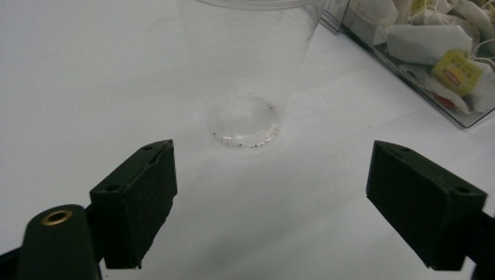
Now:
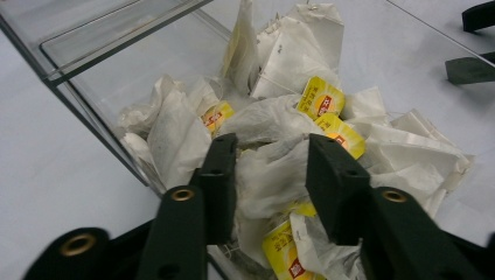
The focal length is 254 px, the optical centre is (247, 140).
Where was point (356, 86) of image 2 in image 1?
out of view
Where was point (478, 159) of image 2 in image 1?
out of view
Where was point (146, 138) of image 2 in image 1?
out of view
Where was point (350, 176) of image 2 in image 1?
on the gripper
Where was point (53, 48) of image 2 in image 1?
out of view
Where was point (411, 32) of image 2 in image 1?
out of view
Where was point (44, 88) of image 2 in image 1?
out of view
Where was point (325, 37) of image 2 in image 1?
out of view
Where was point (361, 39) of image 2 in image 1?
out of view
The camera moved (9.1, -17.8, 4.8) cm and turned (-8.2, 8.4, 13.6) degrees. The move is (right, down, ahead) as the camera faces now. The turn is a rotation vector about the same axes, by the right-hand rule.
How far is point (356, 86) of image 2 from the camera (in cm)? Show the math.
Match in image 1: out of view, so can't triangulate
Estimated depth ~ 23.5 cm
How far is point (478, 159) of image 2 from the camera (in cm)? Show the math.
Match in image 1: out of view, so can't triangulate
Estimated depth ~ 20.2 cm
